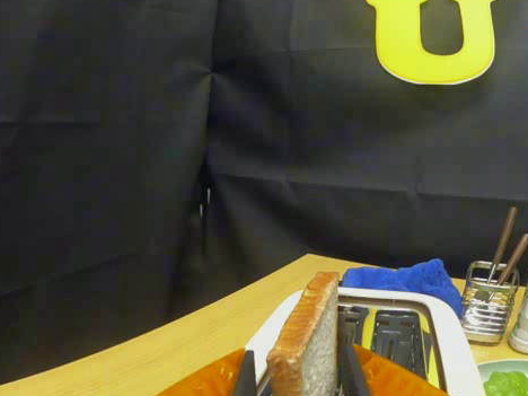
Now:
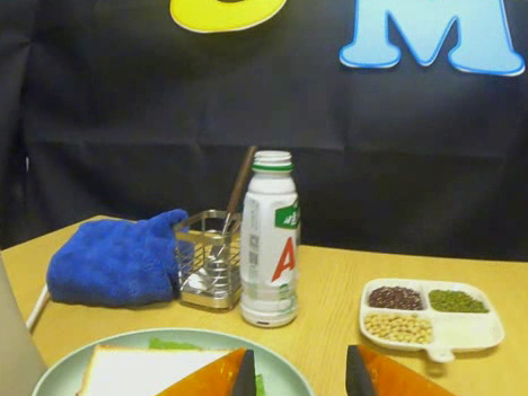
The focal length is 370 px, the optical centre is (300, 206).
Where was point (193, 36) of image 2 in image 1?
[404, 85]
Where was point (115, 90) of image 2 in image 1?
[326, 132]
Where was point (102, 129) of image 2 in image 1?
[311, 169]
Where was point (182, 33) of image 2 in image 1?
[391, 81]
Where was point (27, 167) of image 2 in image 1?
[209, 199]
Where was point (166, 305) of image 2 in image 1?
hidden
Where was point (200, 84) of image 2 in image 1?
[419, 133]
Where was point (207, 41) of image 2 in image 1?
[417, 91]
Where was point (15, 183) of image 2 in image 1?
[193, 214]
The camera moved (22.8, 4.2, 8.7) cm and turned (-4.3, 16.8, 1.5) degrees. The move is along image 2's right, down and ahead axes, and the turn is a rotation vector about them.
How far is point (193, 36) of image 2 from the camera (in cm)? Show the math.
Match in image 1: (404, 85)
Lens distortion: too large to triangulate
Estimated depth ~ 67.4 cm
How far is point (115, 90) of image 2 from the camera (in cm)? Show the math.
Match in image 1: (326, 132)
Lens distortion: too large to triangulate
Estimated depth ~ 72.7 cm
